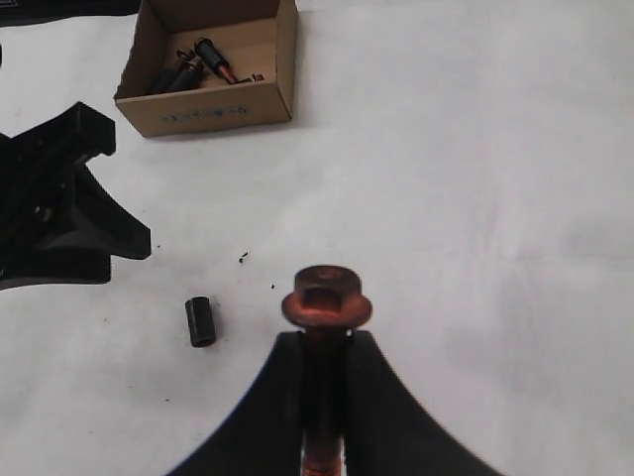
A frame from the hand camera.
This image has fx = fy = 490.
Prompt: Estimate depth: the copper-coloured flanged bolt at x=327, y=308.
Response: 3.9 inches

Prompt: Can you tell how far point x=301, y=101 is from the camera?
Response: 17.6 inches

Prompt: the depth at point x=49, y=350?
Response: 14.9 inches

